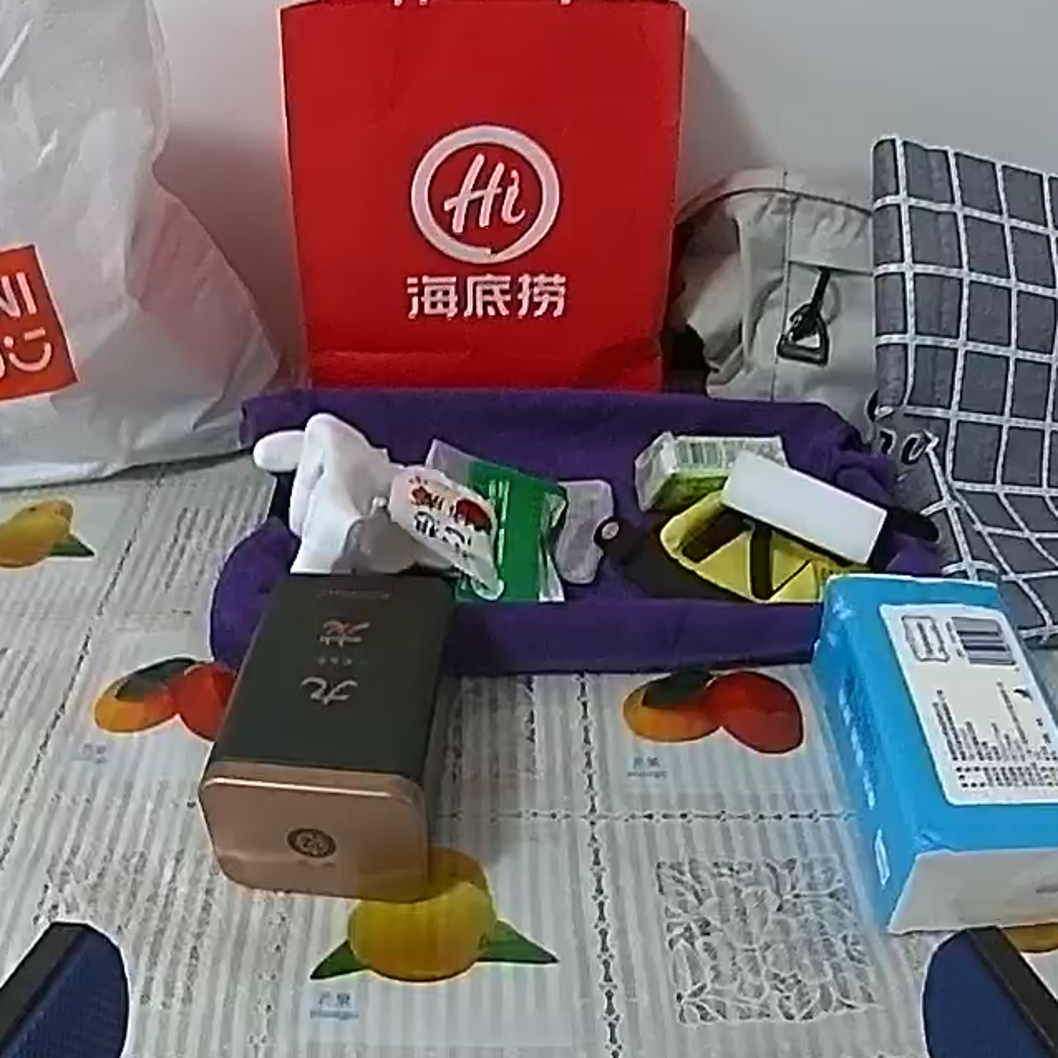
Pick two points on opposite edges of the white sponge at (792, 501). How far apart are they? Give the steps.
Physical size ~ 8.1 cm
Edges: (729, 473), (877, 540)
Size in pixels = sqrt((877 - 729)**2 + (540 - 473)**2) = 162 px
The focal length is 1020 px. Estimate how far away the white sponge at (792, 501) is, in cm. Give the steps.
Distance = focal length * physical size / size in pixels = 1020 * 8.1 / 162 = 51.0 cm
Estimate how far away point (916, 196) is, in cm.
53.1
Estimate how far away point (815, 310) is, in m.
0.61
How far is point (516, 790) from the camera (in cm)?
42.8
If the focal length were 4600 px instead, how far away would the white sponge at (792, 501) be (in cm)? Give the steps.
Distance = focal length * physical size / size in pixels = 4600 * 8.1 / 162 = 230.0 cm
